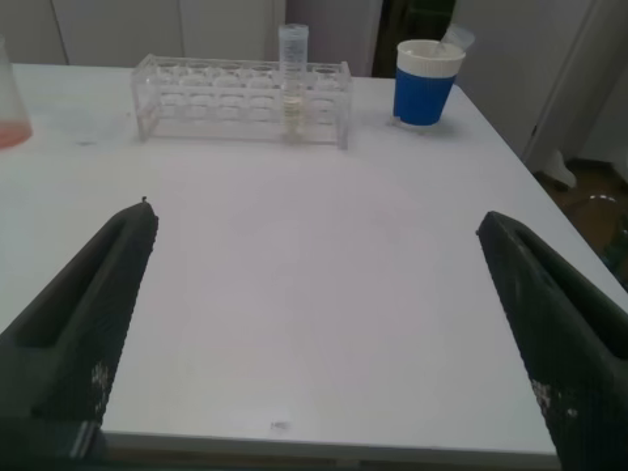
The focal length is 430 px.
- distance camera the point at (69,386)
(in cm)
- 7.0 centimeters
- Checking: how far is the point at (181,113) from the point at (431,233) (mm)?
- 322 millimeters
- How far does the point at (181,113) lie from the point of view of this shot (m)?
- 0.500 meters
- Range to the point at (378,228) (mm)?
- 380 millimeters
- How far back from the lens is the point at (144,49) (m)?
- 1.322 meters
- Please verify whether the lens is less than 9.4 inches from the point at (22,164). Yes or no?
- No
